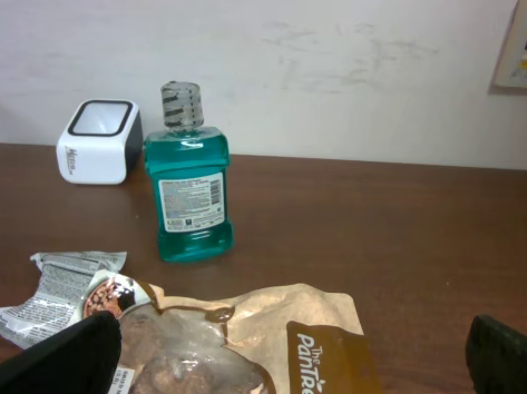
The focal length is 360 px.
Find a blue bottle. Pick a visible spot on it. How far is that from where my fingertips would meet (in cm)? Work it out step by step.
Where the fingertips would meet: pixel (291, 331), depth ≈ 9.5 cm
Blue bottle: pixel (187, 159), depth ≈ 32.0 cm
Ahead = object depth - fingertip depth = 32.0 - 9.5 = 22.5 cm
Right of the fingertips ≈ -9.2 cm
Down from the fingertips ≈ -7.0 cm
Straight-line distance = √(ahead² + right² + down²) = √(22.5² + (-9.2)² + (-7.0)²) = 25.3 cm
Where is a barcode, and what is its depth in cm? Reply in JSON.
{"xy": [214, 183], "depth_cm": 34.4}
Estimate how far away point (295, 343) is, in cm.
25.1
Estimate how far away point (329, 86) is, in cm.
58.1
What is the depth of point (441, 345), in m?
0.300
